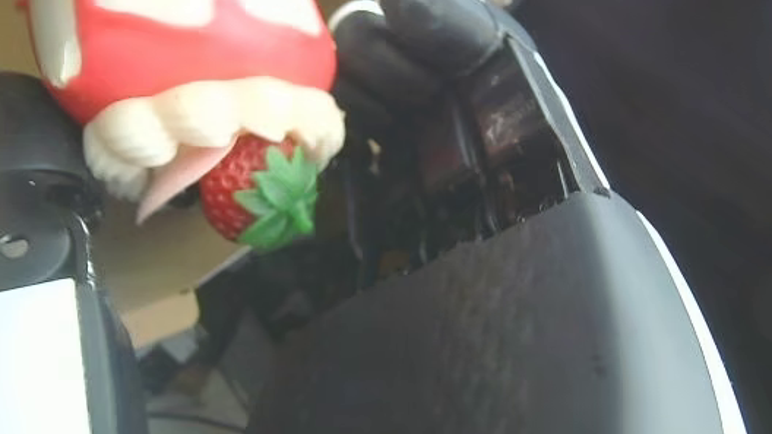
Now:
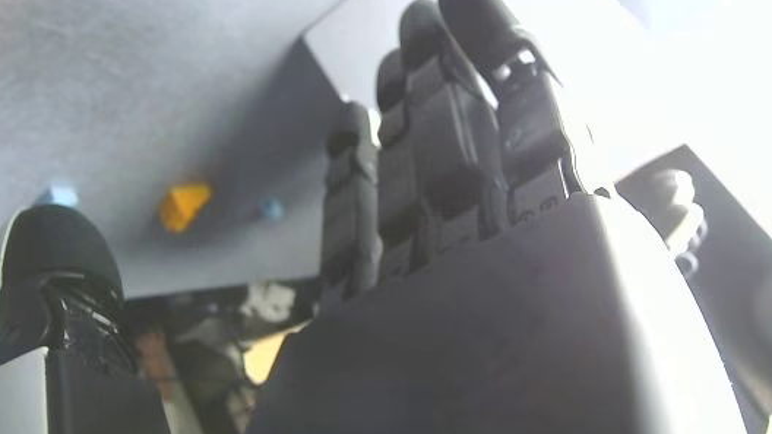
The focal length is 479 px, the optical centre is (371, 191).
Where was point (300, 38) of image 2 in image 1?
out of view
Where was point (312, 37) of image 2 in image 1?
out of view
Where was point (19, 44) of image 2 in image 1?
out of view
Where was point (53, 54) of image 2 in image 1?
out of view
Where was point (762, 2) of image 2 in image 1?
out of view
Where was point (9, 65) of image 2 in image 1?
out of view
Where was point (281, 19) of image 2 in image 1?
out of view
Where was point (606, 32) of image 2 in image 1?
out of view
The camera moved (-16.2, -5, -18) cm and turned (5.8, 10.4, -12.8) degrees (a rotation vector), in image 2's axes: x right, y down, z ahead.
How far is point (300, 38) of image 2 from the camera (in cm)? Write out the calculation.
In image 1: out of view, so can't triangulate
Depth ≈ 29.9 cm
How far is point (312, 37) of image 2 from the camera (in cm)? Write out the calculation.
In image 1: out of view, so can't triangulate
Depth ≈ 29.1 cm
